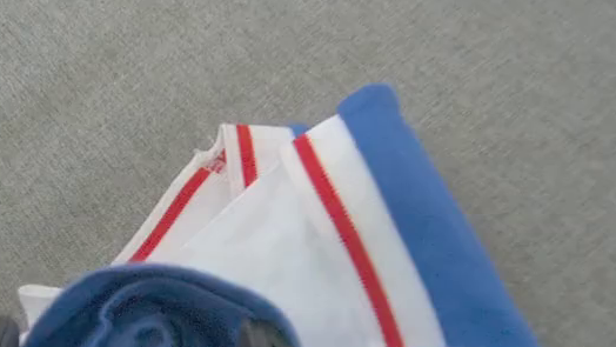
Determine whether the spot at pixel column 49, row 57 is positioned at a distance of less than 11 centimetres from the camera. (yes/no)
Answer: No
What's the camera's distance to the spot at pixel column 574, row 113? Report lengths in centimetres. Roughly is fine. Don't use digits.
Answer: Twenty-one centimetres
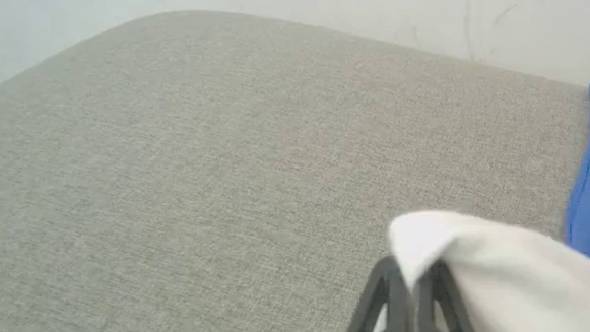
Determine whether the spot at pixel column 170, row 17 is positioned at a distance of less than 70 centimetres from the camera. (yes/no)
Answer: Yes
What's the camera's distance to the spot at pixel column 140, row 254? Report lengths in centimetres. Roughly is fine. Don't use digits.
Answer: Twenty-three centimetres
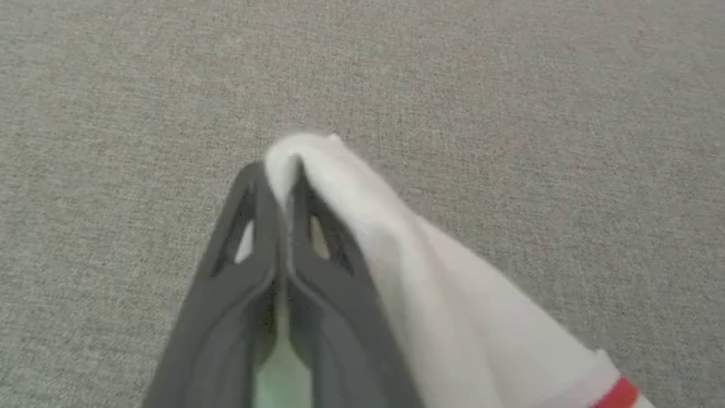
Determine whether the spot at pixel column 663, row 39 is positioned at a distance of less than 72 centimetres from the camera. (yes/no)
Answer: Yes
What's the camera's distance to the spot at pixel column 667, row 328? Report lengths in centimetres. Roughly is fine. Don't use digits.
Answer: Twenty centimetres
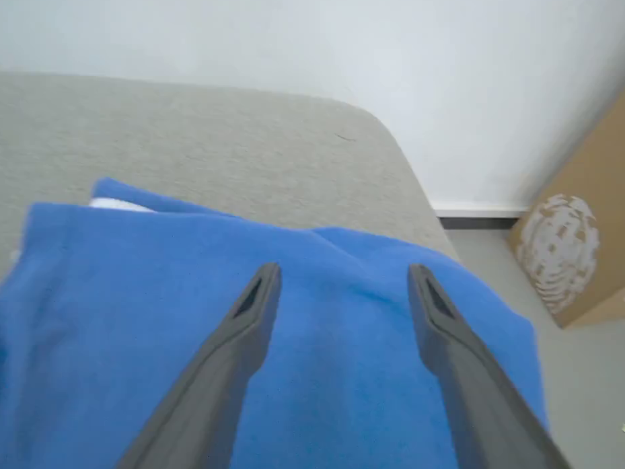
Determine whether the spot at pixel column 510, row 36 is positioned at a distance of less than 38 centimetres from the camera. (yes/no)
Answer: No
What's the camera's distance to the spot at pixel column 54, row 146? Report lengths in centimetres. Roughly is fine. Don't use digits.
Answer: Twenty-five centimetres
